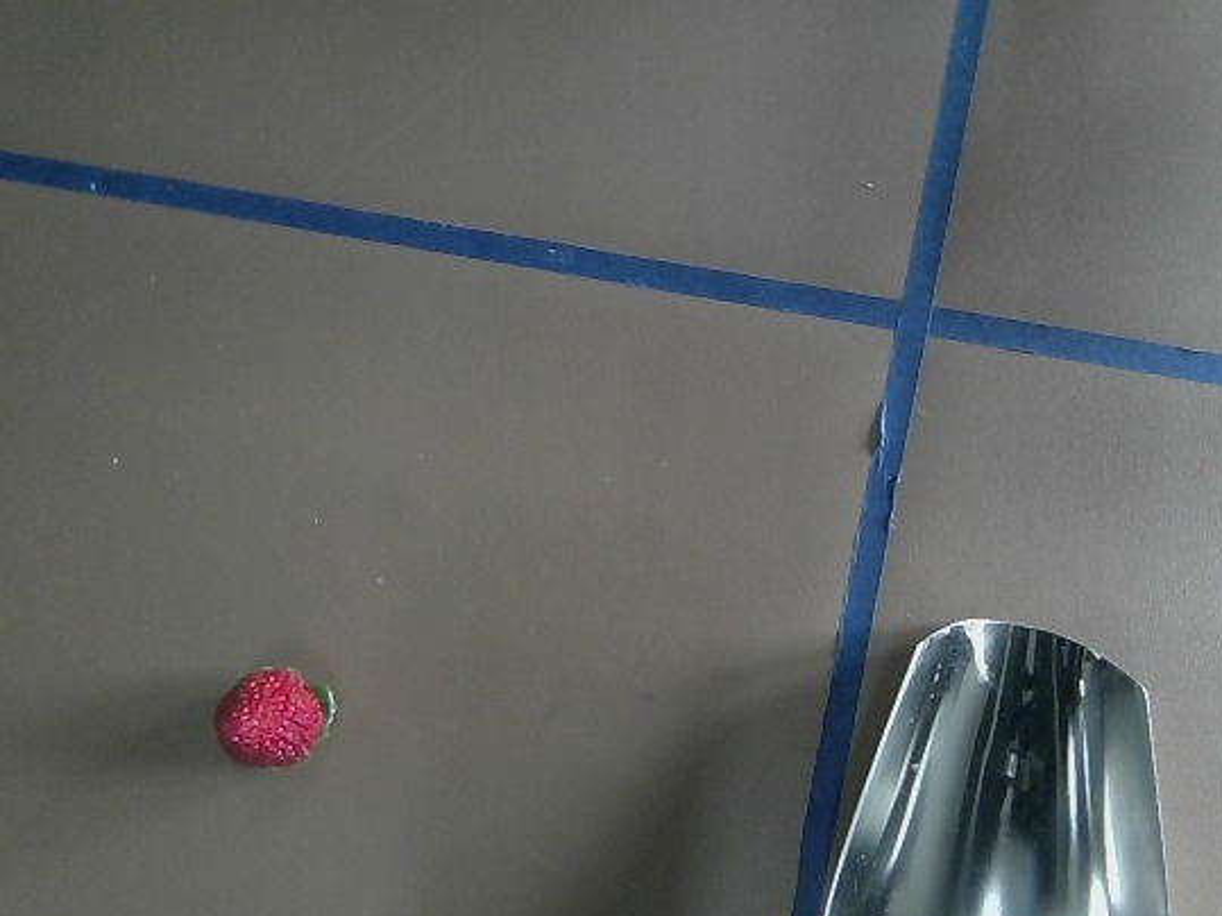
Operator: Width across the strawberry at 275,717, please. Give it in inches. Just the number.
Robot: 1.5
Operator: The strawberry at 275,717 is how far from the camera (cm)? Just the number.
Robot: 32.5
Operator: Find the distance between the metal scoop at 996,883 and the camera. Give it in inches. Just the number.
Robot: 12.2
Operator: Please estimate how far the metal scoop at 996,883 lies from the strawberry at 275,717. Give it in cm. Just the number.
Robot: 22.5
